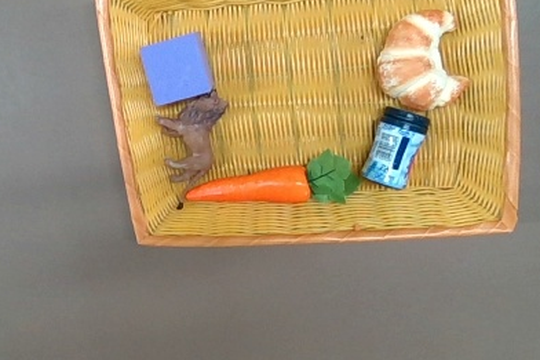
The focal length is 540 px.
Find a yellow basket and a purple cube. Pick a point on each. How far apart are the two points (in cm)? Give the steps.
Yellow basket: pixel (119, 102), depth ≈ 55.3 cm
Purple cube: pixel (177, 68), depth ≈ 53.6 cm
Gap in the image plane ≈ 6.9 cm
Depth gap = 55.3 − 53.6 = 1.7 cm
Distance = √(gap in the image plane² + depth gap²) = √(6.9² + 1.7²) = 7.1 cm
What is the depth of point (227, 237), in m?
0.572
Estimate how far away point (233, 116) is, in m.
0.602
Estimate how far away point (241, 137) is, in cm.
60.6
